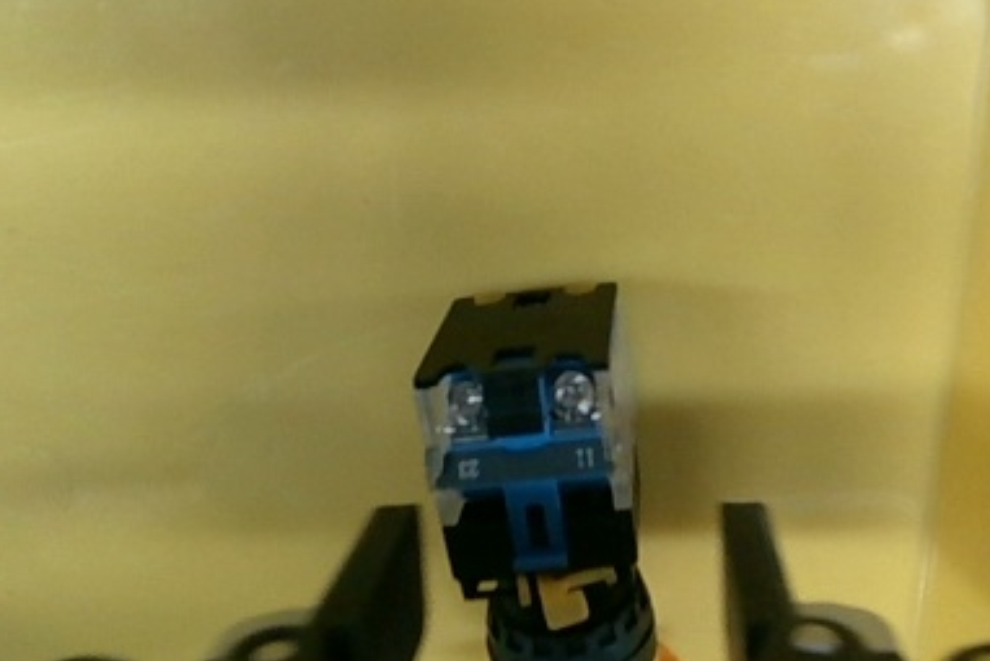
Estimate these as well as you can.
sideways + vertical offset from gripper axis to the yellow tray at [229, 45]
left 5.6 cm and up 8.3 cm

Guess how far the yellow tray is from the lens.
around 16.5 cm

